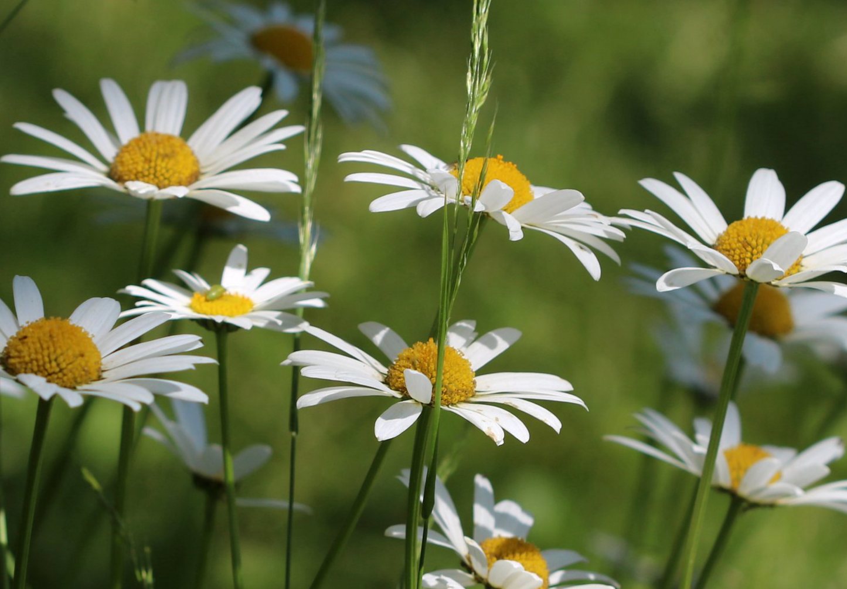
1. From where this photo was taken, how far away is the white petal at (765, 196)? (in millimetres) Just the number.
253
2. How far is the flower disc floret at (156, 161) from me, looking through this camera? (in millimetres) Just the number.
250
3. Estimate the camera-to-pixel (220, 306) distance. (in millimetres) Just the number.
236
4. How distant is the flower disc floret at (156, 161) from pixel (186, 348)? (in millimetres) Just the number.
52
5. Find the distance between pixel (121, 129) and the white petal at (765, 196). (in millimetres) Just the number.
120
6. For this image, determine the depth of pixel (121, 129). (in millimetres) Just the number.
266
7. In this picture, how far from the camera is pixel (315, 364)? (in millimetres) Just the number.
213
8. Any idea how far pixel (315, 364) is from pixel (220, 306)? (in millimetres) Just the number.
31
